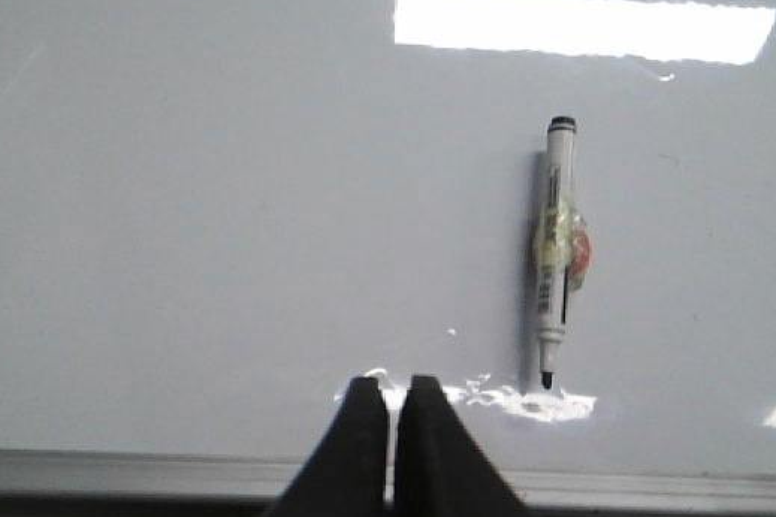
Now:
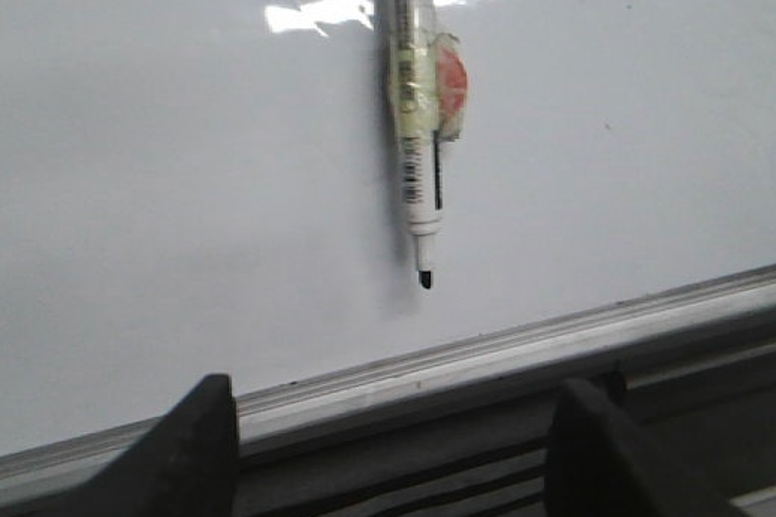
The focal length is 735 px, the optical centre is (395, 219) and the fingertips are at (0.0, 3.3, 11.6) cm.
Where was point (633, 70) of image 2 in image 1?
[715, 279]
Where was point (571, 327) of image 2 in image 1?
[661, 483]
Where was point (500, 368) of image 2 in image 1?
[596, 500]
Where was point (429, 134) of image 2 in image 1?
[562, 266]
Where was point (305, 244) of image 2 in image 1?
[454, 343]
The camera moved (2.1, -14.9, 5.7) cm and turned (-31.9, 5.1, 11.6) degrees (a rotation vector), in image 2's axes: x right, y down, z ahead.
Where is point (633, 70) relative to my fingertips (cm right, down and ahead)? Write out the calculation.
Match in image 1: (715, 279)
Lens distortion: small
With the camera's turn undone = (715, 279) rotated by (31.9, -5.1, -11.6) degrees = (640, -222)
Parallax in y = -222 - 70 = -292 px
Pixels from centre = -222 - 219 = -441 px
Depth = (focal length * move down - pixels from centre * move ahead) / parallax = (735 * (-14.9) - (-441) * 5.7) / (-292) = (-10951.5 - (-2513.7)) / (-292) = -8437.8 / (-292) = 28.9 cm
Right of the camera ~ 9.2 cm
Down from the camera ~ -5.8 cm
Offset = (right, down, depth) - fingertips = (9.2, -5.8, 28.9) - (0.0, 3.3, 11.6) = (9.2, -9.1, 17.3) cm
Between the fingers? no
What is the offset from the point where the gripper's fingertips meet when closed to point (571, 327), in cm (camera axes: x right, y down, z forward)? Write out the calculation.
Match in image 1: (661, 483)
Lens distortion: small
With the camera's turn undone = (661, 483) rotated by (31.9, -5.1, -11.6) degrees = (588, 12)
Parallax in y = 12 - 327 = -315 px
Pixels from centre = 12 - 219 = -207 px
Depth = (focal length * move down - pixels from centre * move ahead) / parallax = (735 * (-14.9) - (-207) * 5.7) / (-315) = (-10951.5 - (-1179.9)) / (-315) = -9771.6 / (-315) = 31.0 cm
Right of the camera = (x - centre x) * depth / focal length = (571 - 395) * 31.0 / 735 = 7.4 cm
Down from the camera = (y - centre y) * depth / focal length = (327 - 219) * 31.0 / 735 = 4.6 cm
Offset = (right, down, depth) - fingertips = (7.4, 4.6, 31.0) - (0.0, 3.3, 11.6) = (7.4, 1.3, 19.4) cm
Between the fingers? no
